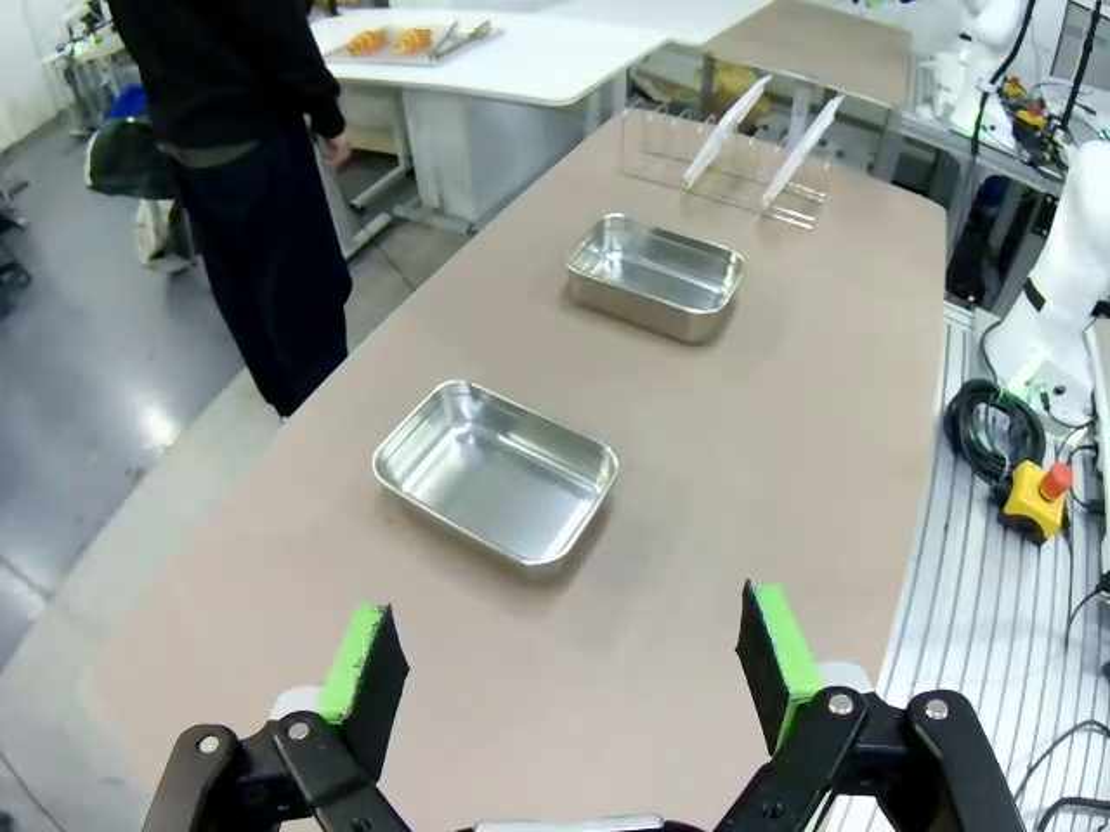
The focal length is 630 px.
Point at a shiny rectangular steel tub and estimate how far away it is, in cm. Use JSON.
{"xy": [503, 475], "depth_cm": 56.1}
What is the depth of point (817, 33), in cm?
177.7
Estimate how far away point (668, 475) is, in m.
0.557
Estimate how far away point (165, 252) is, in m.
2.145
